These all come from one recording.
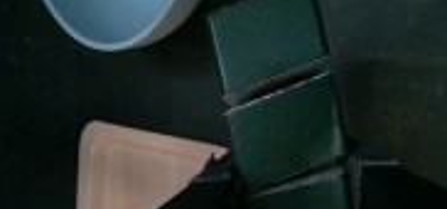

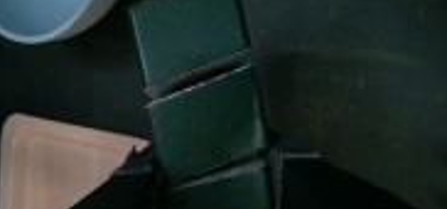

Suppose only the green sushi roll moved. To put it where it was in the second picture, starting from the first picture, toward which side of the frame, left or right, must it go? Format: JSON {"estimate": "left"}
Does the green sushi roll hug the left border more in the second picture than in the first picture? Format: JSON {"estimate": "yes"}
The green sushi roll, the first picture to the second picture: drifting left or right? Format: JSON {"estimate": "left"}
